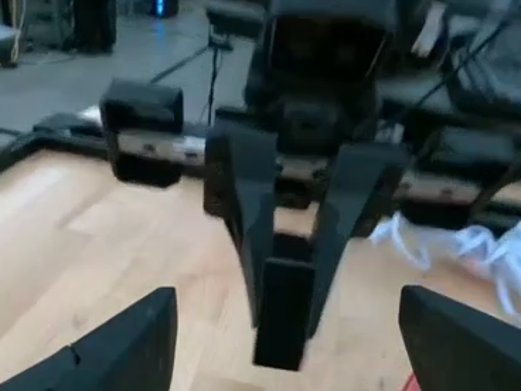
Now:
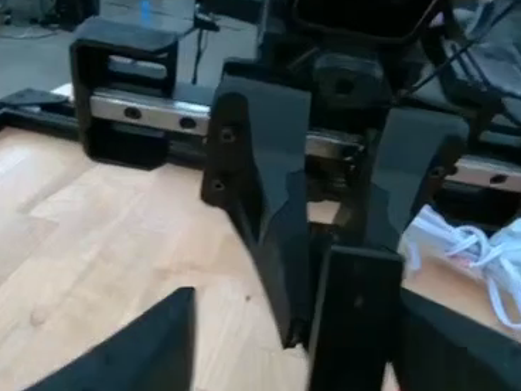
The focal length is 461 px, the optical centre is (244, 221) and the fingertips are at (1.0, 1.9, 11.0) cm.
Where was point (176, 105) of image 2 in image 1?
[183, 138]
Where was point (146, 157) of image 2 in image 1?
[163, 179]
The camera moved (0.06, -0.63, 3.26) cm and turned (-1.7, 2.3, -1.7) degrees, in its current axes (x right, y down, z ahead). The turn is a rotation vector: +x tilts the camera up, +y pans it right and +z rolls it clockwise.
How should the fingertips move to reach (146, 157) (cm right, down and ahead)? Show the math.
Same point in image 1: (163, 179)
Lens distortion: small
With the camera's turn undone = (163, 179) rotated by (1.7, -2.3, 1.7) degrees = (145, 162)
Parallax in y = 162 - 157 = 5 px, too small to triangulate
Estimated depth ~ 18.8 cm
Right of the camera = (x - centre x) * depth / focal length = (146 - 244) * 18.8 / 461 = -4.0 cm
Down from the camera = (y - centre y) * depth / focal length = (157 - 221) * 18.8 / 461 = -2.6 cm
Offset = (right, down, depth) - fingertips = (-4.0, -2.6, 18.8) - (1.0, 1.9, 11.0) = (-5.0, -4.5, 7.8) cm
Between the fingers? no
